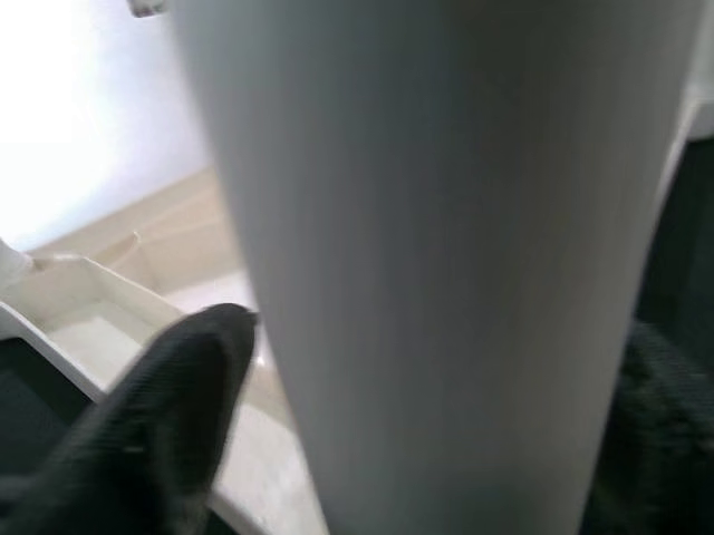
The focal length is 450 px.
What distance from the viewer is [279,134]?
0.215 ft

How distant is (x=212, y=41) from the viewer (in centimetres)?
6.4

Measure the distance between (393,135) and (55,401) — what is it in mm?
223

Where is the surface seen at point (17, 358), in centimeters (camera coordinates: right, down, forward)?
(-17.0, 4.9, 22.5)

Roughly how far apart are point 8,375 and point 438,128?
251mm

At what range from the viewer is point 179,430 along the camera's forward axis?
66mm

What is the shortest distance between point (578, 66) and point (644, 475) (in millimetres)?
57

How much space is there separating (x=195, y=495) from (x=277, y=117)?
61mm

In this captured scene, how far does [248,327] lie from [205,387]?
1.6 centimetres

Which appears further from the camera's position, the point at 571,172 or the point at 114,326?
the point at 114,326

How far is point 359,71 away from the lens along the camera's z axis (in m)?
0.056

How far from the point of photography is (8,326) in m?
0.232

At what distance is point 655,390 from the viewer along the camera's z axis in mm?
65

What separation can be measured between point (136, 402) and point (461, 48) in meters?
0.063

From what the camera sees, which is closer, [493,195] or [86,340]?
[493,195]

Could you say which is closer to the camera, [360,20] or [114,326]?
[360,20]

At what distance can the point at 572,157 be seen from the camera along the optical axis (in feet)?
0.204

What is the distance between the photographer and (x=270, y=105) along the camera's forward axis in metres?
0.064

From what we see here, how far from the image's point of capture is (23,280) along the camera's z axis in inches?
10.26

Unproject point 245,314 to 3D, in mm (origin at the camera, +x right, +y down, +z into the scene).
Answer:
(-22, 11, 90)

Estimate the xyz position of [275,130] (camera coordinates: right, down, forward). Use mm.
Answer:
(-12, -19, 66)
